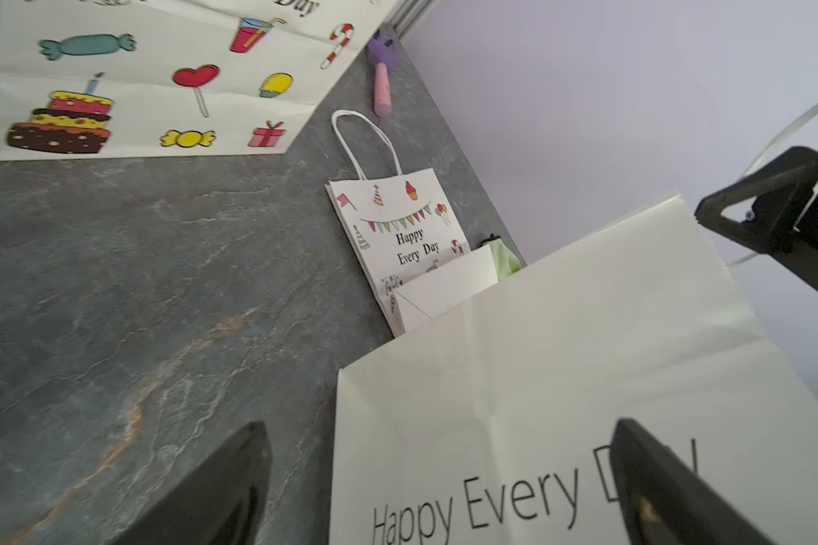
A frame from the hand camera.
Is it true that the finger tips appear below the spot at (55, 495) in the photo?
no

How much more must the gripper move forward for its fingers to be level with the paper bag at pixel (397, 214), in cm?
38.1

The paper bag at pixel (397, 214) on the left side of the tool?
yes

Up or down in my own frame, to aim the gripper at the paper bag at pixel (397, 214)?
down

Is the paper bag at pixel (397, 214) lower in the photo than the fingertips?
no

